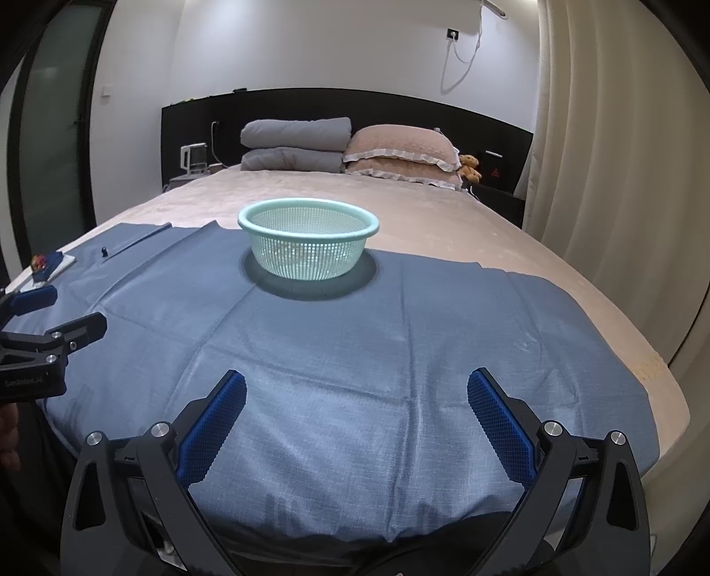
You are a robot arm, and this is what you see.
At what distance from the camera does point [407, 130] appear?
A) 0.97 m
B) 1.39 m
B
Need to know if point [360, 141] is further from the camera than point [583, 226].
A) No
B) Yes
B
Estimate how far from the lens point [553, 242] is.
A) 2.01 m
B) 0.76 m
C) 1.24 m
C
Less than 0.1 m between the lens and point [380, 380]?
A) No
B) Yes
A
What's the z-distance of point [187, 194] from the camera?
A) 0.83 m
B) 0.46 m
A
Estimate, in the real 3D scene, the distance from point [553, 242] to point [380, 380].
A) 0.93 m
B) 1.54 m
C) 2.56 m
B
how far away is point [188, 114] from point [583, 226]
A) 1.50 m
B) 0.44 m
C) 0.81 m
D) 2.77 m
D
